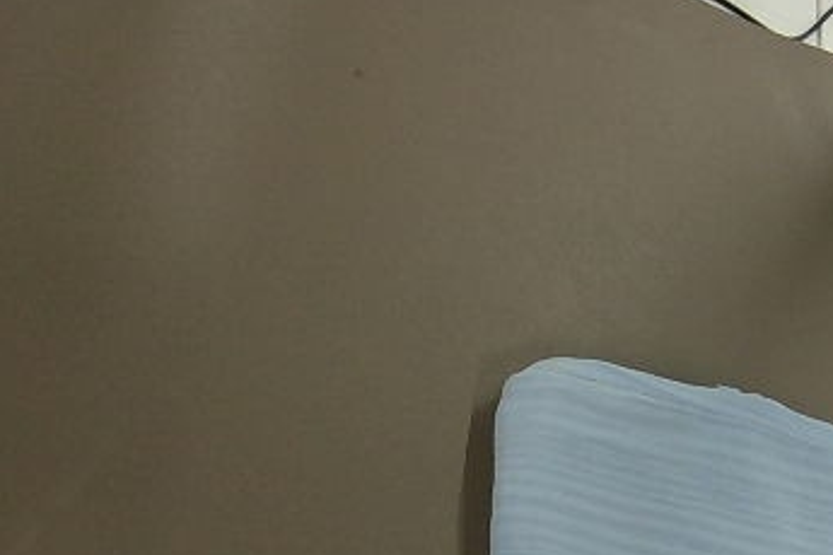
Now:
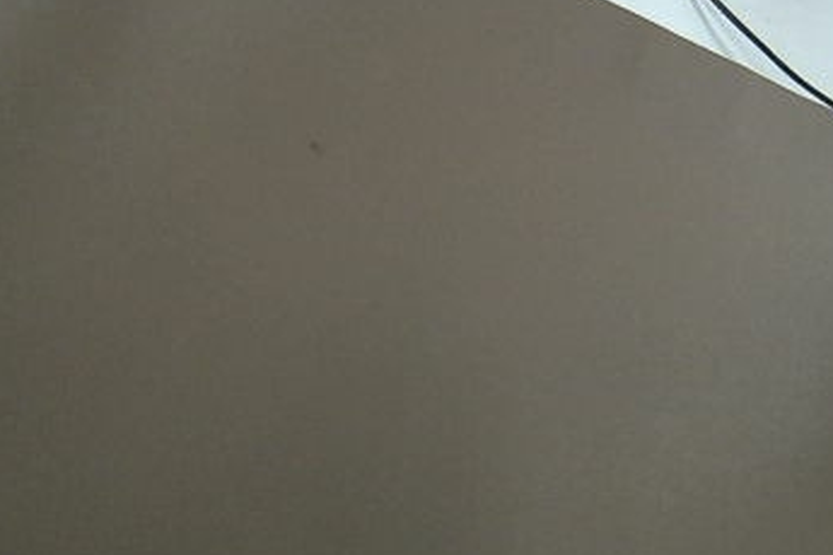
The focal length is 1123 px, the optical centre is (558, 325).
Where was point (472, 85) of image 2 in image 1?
[461, 8]
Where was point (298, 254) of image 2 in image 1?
[361, 160]
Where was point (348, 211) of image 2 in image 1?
[390, 122]
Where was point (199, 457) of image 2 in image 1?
[326, 322]
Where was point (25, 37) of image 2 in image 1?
out of view
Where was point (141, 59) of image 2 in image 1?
[207, 1]
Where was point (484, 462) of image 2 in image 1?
[521, 311]
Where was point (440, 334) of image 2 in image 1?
[474, 216]
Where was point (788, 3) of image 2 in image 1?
out of view
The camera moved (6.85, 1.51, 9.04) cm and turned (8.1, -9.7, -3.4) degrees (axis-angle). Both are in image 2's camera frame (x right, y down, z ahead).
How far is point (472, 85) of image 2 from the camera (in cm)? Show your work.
In image 1: (461, 8)
Lens distortion: small
Without the rotation = (461, 8) rotated by (-8.1, 9.7, 3.4) degrees = (666, 174)
Disparity in x = 666 − 472 = 194 px
Pixels from centre = 666 − 558 = 108 px
Depth = (focal length × move right − pixels from centre × move ahead) ÷ disparity = (1123 × 6.85 − 108 × 9.04) ÷ 194 = (7692.55 − 976.32) ÷ 194 = 6716.23 ÷ 194 = 34.6 cm
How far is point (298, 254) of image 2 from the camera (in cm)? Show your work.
In image 1: (361, 160)
Lens distortion: small
Without the rotation = (361, 160) rotated by (-8.1, 9.7, 3.4) degrees = (560, 316)
Disparity in x = 560 − 298 = 262 px
Pixels from centre = 560 − 558 = 2 px
Depth = (focal length × move right − pixels from centre × move ahead) ÷ disparity = (1123 × 6.85 − 2 × 9.04) ÷ 262 = (7692.55 − 18.08) ÷ 262 = 7674.47 ÷ 262 = 29.3 cm
